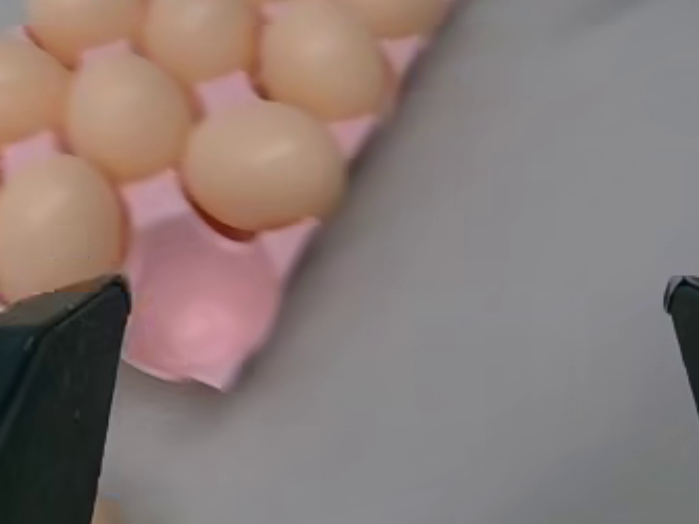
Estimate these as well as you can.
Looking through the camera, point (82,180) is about 23 centimeters away.
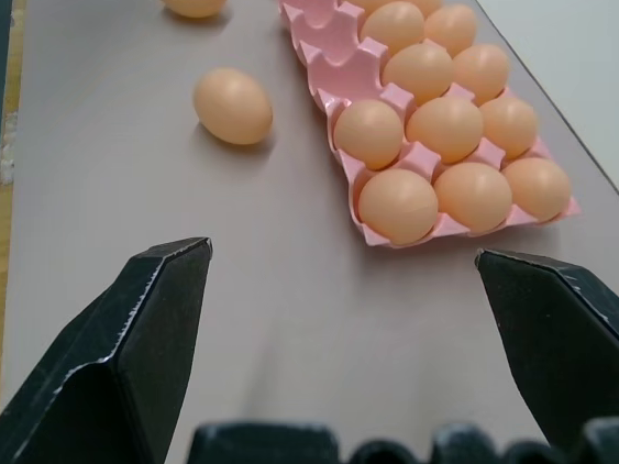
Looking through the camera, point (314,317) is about 21 centimeters away.
